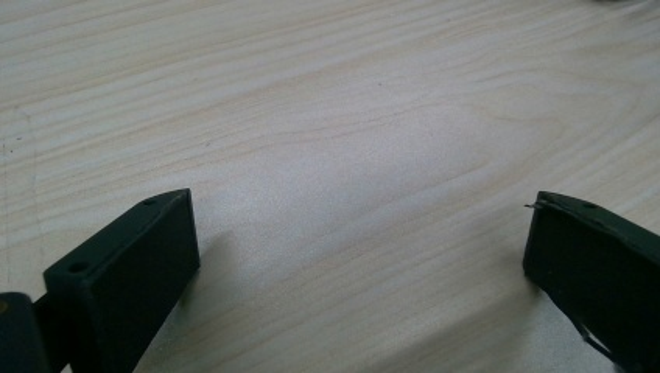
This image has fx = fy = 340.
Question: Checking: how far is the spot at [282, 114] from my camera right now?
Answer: 12.3 cm

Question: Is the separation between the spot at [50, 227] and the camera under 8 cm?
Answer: nope

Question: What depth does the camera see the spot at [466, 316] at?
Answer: 9.3 cm

